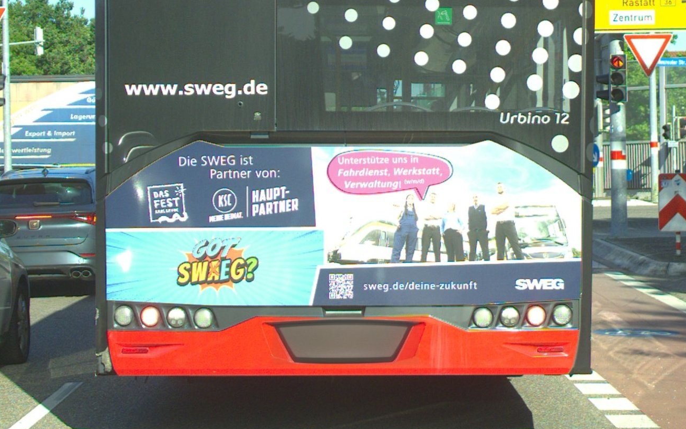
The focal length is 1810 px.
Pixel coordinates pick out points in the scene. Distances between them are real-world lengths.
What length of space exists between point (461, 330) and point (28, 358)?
203 inches

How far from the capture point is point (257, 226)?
29.7ft

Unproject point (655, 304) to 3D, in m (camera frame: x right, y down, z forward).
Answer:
(3.17, 0.91, 18.31)

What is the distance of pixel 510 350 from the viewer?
29.8ft

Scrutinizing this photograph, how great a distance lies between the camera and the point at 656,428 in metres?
10.2

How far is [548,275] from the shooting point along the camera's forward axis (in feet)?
29.8

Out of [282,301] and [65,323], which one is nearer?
[282,301]

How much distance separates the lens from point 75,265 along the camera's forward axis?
19.5 metres

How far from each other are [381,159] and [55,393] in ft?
11.5

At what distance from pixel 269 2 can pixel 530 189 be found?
161 centimetres

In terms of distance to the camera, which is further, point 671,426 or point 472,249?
point 671,426

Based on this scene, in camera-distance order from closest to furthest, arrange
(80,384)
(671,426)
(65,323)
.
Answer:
(671,426)
(80,384)
(65,323)

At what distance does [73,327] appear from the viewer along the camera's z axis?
1639 centimetres

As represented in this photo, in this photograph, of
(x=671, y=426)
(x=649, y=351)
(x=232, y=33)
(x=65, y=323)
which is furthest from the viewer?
(x=65, y=323)

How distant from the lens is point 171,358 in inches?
360

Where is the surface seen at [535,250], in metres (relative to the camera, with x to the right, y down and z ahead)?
(0.97, 0.18, 9.07)

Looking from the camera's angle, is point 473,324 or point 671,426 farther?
point 671,426

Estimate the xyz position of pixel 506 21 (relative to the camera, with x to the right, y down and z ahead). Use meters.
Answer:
(0.82, -0.96, 8.98)

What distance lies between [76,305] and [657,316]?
591 centimetres

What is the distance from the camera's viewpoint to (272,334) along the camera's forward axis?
9.10 metres

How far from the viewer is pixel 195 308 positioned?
9.14m

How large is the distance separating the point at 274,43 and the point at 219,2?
35 cm

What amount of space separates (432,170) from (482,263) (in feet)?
1.73
